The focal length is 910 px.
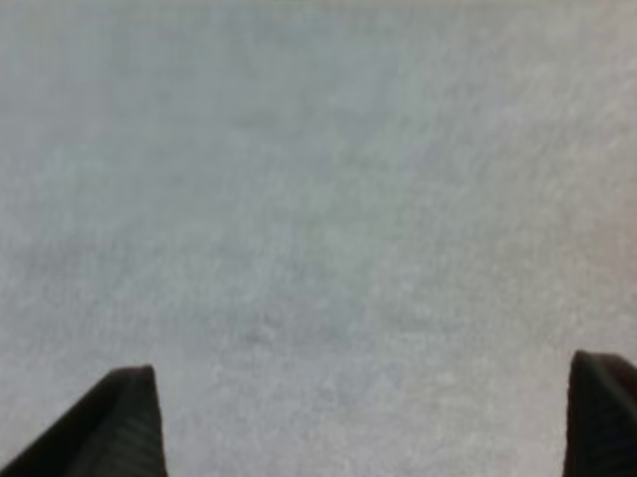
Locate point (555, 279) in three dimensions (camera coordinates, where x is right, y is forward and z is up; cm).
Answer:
(11.3, 43.5, -2.0)

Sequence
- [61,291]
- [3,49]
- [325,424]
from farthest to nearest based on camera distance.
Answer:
[3,49], [61,291], [325,424]

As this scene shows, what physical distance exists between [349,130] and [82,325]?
0.555 ft

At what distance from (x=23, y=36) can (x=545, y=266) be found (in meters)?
0.316

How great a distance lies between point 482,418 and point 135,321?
17.6 centimetres

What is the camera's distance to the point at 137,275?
0.464 metres

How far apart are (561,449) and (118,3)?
1.103 feet

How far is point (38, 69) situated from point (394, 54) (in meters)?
0.200

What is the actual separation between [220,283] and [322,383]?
2.88 inches

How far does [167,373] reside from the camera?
0.445 metres

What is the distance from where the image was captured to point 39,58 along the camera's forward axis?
513 millimetres

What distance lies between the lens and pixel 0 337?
463 mm

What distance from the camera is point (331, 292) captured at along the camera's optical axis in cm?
44.7

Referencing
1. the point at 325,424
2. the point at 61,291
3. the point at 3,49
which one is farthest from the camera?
the point at 3,49

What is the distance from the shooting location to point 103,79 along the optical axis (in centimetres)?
50.3

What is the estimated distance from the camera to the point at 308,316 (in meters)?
0.445

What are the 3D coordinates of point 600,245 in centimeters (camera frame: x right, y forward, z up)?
(13.5, 43.7, -0.3)

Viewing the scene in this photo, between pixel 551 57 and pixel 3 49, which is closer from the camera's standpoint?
pixel 551 57

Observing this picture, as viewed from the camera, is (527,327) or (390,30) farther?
(390,30)

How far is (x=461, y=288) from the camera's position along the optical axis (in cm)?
44.0

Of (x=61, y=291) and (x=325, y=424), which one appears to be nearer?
(x=325, y=424)

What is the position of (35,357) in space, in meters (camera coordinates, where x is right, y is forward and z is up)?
(-0.142, 0.457, -0.059)

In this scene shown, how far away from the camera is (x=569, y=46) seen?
47.1cm
